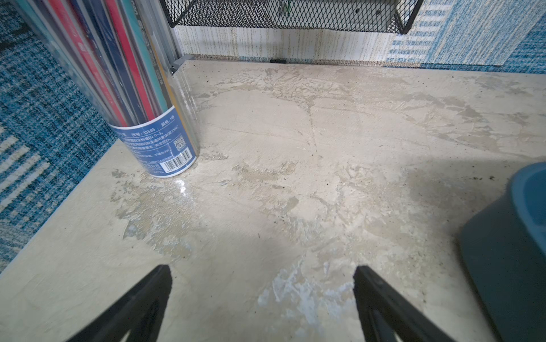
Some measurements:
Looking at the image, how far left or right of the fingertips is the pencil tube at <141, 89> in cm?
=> left by 10.3
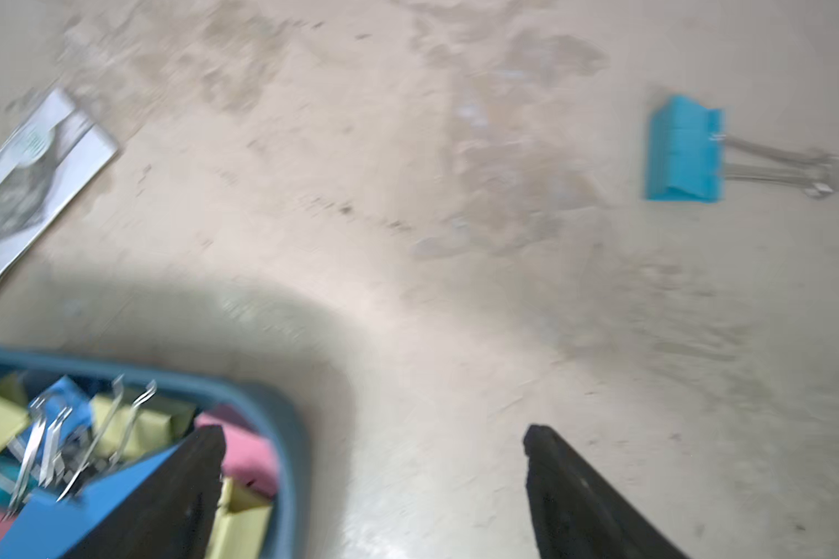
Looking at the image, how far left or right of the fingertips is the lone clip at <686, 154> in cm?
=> right by 16.8
